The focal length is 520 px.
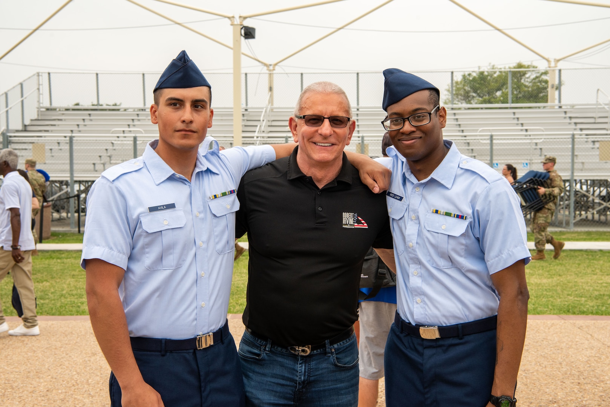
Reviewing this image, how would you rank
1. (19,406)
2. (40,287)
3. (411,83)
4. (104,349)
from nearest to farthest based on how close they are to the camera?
(104,349) → (411,83) → (19,406) → (40,287)

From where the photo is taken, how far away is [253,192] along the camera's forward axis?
105 inches

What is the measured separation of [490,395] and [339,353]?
717mm

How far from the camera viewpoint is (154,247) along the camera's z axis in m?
2.18

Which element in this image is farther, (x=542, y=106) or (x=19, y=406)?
(x=542, y=106)

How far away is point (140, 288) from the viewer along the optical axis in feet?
7.19

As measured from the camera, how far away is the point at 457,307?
7.70 ft

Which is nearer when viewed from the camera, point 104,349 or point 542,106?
point 104,349

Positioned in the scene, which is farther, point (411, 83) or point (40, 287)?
point (40, 287)

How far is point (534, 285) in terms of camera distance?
8.49 meters

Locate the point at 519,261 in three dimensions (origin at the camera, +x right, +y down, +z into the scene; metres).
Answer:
(0.93, 0.25, 2.25)

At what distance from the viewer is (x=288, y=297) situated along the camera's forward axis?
2490mm

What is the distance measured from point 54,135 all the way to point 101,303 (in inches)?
723

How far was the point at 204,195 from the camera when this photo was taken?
7.79 feet

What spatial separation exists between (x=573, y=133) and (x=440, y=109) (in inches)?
596

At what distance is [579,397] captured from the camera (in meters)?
4.31

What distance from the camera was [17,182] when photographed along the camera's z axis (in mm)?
6531

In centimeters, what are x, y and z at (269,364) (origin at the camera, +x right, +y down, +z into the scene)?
(-17, 78, 253)

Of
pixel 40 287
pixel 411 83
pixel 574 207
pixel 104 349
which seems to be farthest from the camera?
pixel 574 207

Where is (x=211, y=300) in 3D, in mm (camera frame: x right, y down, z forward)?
(-413, 426, 2287)

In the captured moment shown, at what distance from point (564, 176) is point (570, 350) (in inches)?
483

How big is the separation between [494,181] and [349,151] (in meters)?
0.99

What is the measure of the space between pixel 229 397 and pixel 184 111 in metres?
1.29
